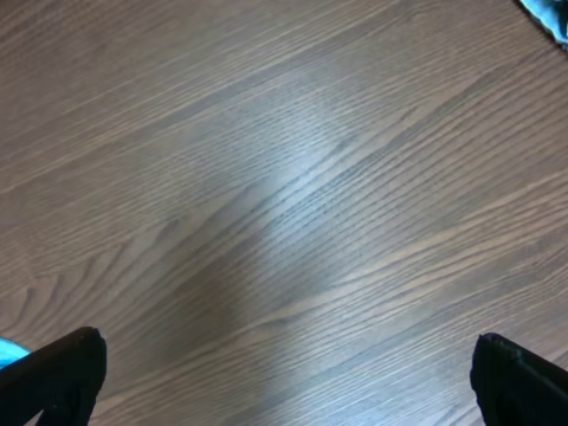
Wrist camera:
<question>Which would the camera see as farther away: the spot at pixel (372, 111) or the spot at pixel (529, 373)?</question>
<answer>The spot at pixel (372, 111)</answer>
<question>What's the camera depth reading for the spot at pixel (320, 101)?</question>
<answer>Approximately 37.2 cm</answer>
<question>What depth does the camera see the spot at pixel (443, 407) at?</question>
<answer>Approximately 37.2 cm</answer>
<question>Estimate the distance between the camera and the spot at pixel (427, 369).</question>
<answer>Approximately 37.2 cm</answer>
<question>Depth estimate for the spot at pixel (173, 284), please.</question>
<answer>Approximately 36.3 cm</answer>
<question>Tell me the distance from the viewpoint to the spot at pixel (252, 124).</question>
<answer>Approximately 36.8 cm</answer>
